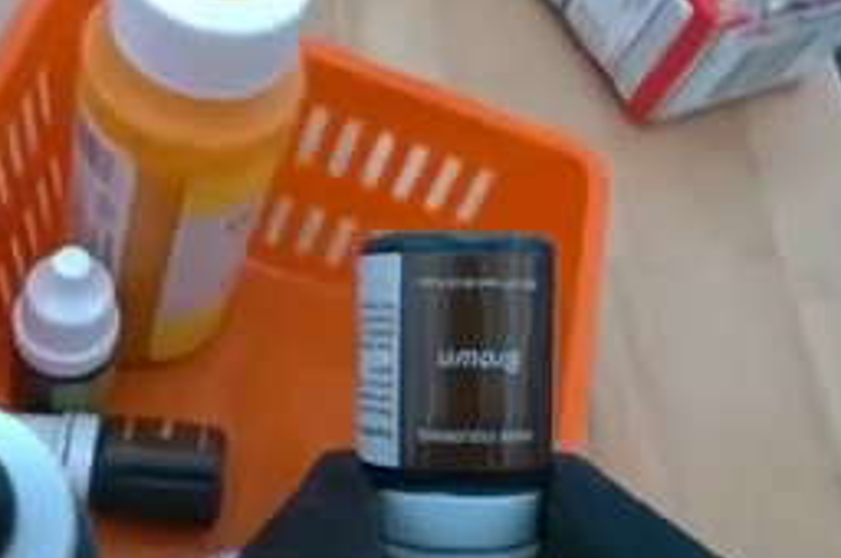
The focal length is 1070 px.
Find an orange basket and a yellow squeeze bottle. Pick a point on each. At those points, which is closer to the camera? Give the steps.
Orange basket: at (431, 149), depth ≈ 21.2 cm
Yellow squeeze bottle: at (188, 132), depth ≈ 15.4 cm
Compare the depths: 15.4 < 21.2
Answer: yellow squeeze bottle
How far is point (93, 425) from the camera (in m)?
0.188
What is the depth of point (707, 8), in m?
0.265
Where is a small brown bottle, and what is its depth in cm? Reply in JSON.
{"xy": [458, 362], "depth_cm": 9.5}
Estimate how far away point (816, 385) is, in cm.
27.0
